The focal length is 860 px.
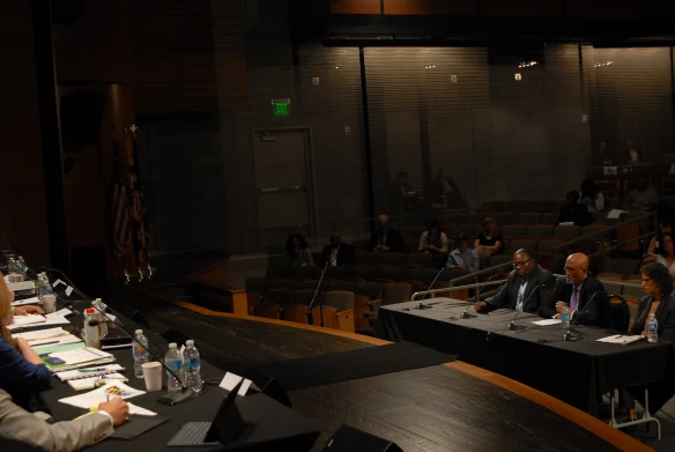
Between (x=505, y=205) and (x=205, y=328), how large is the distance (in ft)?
25.0

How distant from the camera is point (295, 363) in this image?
5.87 metres

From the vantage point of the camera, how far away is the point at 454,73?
48.3ft

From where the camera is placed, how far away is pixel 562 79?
15.5 meters

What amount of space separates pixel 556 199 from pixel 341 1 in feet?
17.7

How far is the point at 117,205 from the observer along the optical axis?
416 inches

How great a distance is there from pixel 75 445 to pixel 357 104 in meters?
11.9

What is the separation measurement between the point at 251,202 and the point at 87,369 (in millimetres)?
9567

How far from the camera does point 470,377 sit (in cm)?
532

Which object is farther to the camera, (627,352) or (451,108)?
(451,108)

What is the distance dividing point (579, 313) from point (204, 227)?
8.01 metres

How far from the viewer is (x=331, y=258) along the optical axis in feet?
33.9

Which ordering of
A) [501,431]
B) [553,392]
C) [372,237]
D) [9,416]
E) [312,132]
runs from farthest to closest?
[312,132] > [372,237] > [553,392] > [501,431] > [9,416]

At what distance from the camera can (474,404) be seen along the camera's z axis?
4.75 m

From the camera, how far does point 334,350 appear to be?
626cm

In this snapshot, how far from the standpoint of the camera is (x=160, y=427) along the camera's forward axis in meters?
2.58

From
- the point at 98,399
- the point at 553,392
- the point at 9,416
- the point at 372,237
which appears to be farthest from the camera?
the point at 372,237

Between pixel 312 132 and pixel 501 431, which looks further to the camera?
pixel 312 132

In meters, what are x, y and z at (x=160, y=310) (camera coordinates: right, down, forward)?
(-1.76, 0.84, 8.43)

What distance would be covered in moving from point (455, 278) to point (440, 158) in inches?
259

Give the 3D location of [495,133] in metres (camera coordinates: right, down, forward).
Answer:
(2.74, -1.61, 15.02)

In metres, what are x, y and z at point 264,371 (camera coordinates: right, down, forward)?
(-0.49, 0.96, 5.67)
